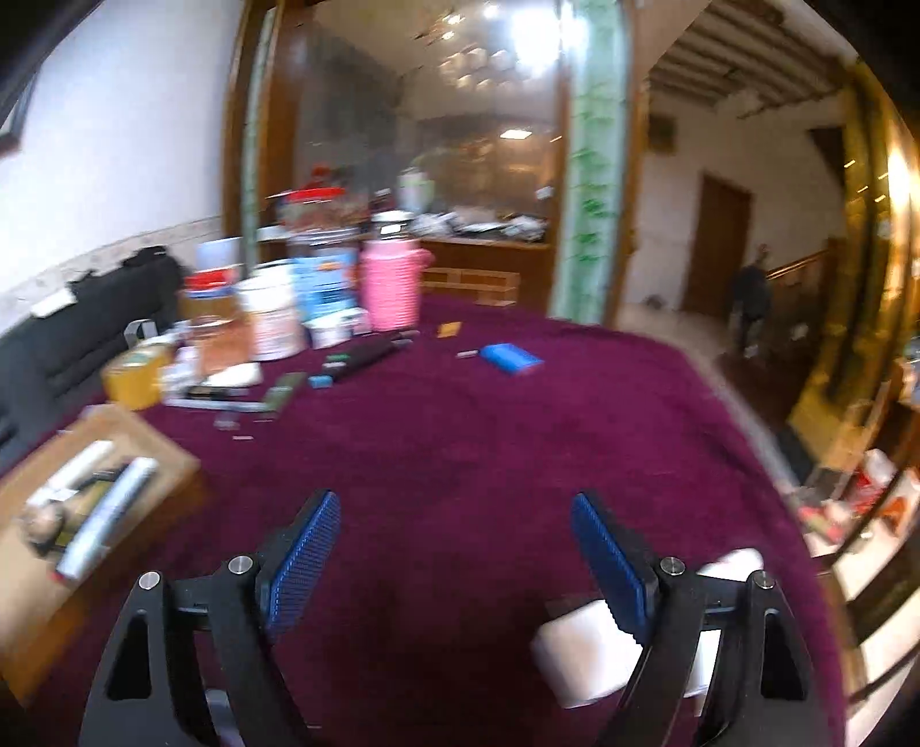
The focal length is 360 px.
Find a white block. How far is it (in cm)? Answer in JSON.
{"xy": [581, 650], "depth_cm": 13.4}
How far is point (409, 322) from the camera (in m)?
0.549
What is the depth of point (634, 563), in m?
0.071
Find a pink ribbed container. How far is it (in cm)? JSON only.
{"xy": [394, 288], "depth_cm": 50.5}
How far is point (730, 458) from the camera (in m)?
0.298
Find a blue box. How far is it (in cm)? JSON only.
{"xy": [509, 357], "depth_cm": 45.4}
